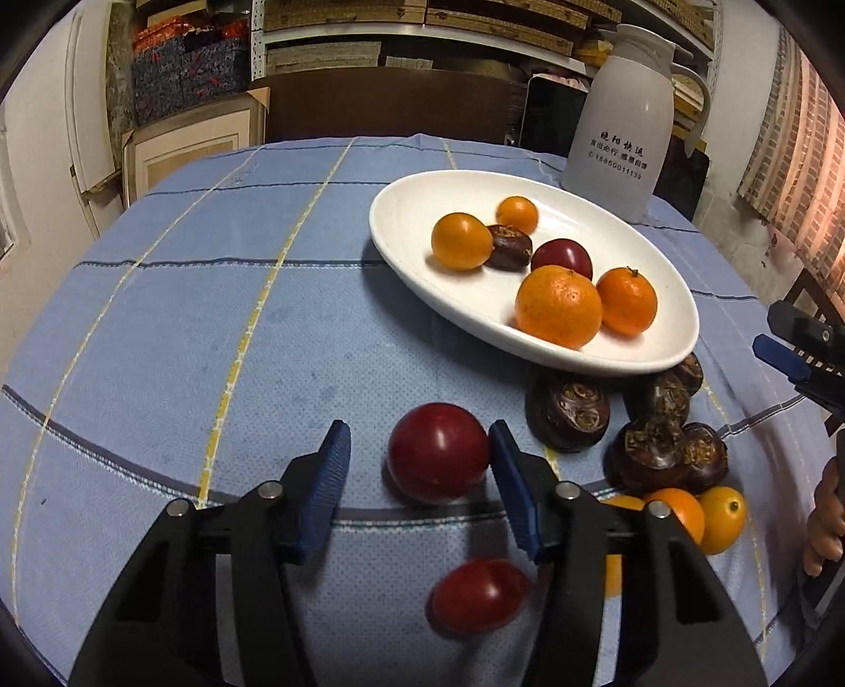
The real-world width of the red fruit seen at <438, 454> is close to 35 mm.
